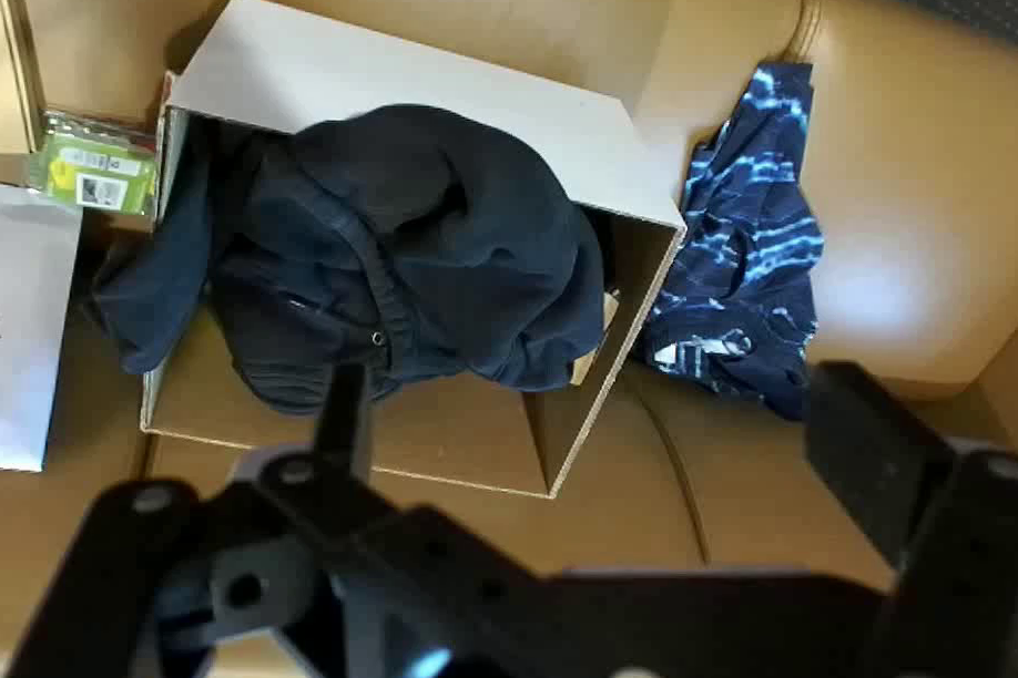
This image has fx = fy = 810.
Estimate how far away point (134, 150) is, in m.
0.799
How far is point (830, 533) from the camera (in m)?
0.964
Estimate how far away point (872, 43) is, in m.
0.906
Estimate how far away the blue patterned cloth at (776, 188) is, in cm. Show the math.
Real size ≈ 41.2 cm
Opposite edges: (715, 392), (810, 76)
Size in pixels = √((810 - 715)² + (392 - 76)²) = 330 px
Depth = focal length · real size / size in pixels = 810 · 41.2 / 330 = 101.1 cm
